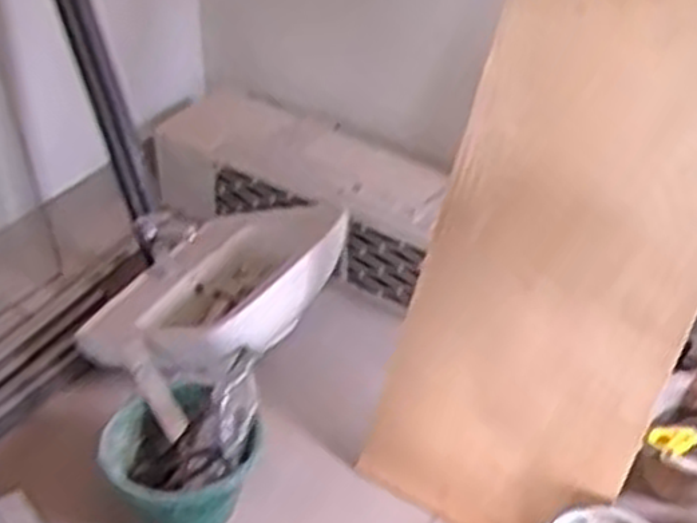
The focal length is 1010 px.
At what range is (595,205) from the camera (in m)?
1.663

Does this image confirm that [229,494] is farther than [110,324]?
No

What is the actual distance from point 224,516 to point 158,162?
1.083 m

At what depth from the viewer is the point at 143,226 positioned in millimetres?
2219

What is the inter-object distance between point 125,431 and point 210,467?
19.2 centimetres

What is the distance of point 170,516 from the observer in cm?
171.3

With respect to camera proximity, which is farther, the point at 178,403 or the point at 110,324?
the point at 110,324

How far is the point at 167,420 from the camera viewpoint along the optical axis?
6.098 ft

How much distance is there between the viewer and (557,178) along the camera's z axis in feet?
5.543

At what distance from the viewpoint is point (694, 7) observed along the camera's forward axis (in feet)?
4.994

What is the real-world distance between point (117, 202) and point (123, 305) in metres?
0.504

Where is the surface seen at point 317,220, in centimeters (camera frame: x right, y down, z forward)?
(-6.8, -8.8, 230.2)

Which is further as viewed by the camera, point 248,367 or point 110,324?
point 110,324

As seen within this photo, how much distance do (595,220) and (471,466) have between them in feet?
1.634

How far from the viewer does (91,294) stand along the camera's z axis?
2.301m

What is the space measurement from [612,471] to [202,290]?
3.123 ft

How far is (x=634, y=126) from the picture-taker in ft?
5.275

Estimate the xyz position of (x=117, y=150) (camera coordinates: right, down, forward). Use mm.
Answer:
(-549, -257, 2458)

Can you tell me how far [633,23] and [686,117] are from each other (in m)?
0.164

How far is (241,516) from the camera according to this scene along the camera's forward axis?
1.830 metres

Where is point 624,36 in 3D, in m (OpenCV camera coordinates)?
(0.426, -0.342, 1.588)
